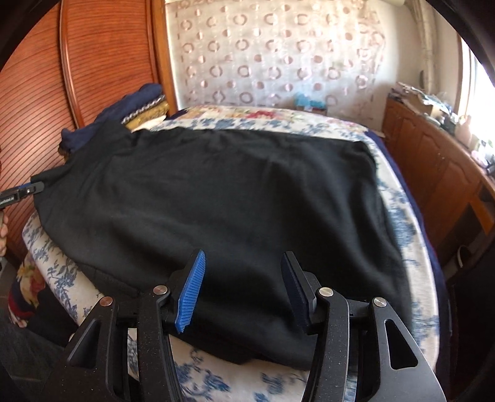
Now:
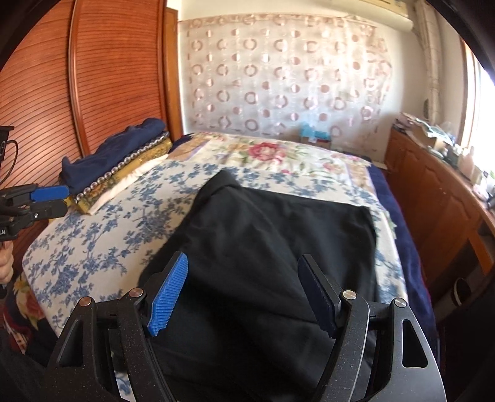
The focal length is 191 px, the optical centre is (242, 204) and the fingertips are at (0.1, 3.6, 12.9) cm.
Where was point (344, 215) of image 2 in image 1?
[341, 147]
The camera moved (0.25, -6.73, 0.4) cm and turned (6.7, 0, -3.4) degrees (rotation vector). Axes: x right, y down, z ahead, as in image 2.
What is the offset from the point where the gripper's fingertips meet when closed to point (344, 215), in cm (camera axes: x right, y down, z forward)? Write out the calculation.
In image 1: (341, 147)
Lens distortion: too large to triangulate
Depth by eye: about 27.0 cm
Right of the camera: about 16.1 cm
Down from the camera: about 1.6 cm
From the fingertips = (right, down, depth) - fingertips = (16.1, 1.6, 27.0) - (0.1, 3.6, 12.9) = (16.0, -2.0, 14.1) cm
Would closing now pinch that exact spot? no
